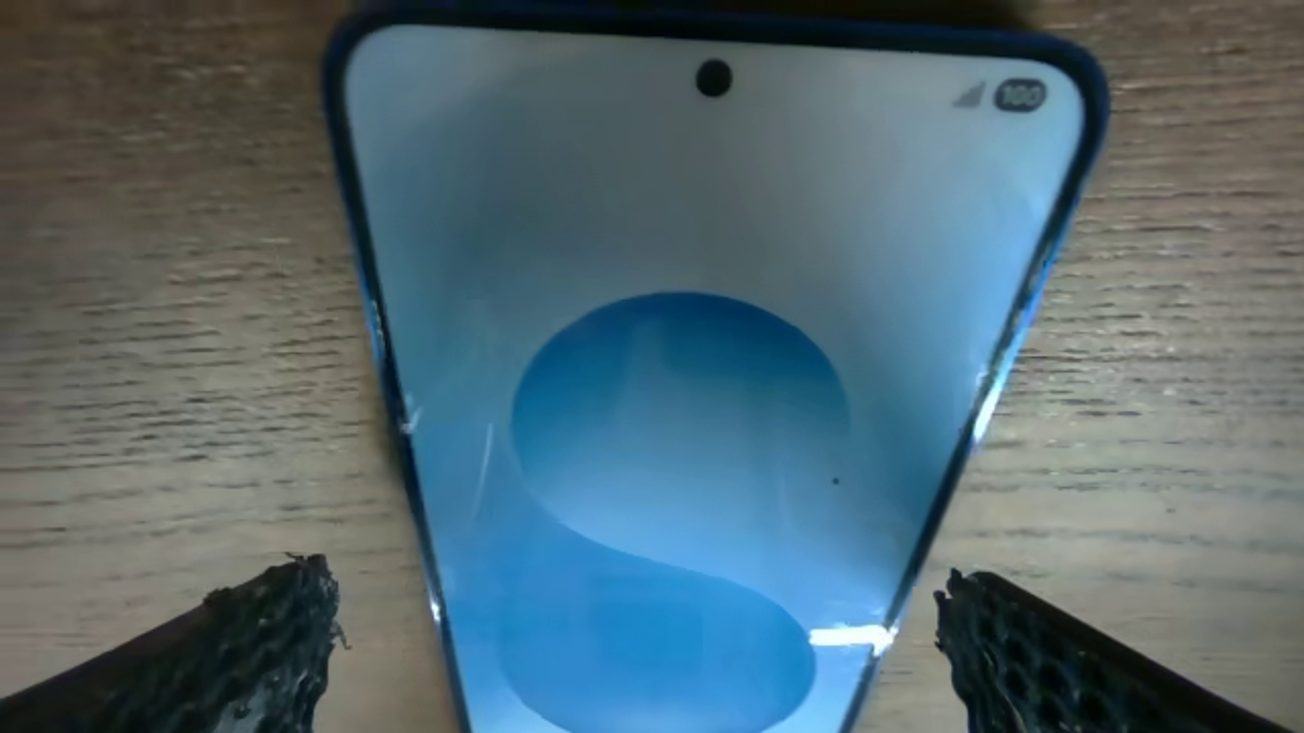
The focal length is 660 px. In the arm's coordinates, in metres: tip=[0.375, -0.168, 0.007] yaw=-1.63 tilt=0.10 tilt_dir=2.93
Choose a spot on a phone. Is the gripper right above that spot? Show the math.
Phone: pixel (693, 408)
Spot straight below the gripper: (647, 567)
Offset right in the image ≈ 0.006 m
Offset up in the image ≈ 0.030 m
Image right, in the arm's axes = (cos(yaw), sin(yaw)) = (cos(-1.63), sin(-1.63)) = (-0.059, -0.998)
Image up, in the arm's axes = (-sin(yaw), cos(yaw)) = (0.998, -0.059)
Move = offset right × image right + offset up × image up = 0.006 × (-0.059, -0.998) + 0.030 × (0.998, -0.059) = (0.030, -0.008) m
Goal = tip + move = (0.375, -0.168) + (0.030, -0.008) = (0.405, -0.176) m
Distance to move = √(0.030² + (-0.008)²) = 0.031 m
Lined up (within 0.02 m)? 0.031 ≥ 0.02, so no
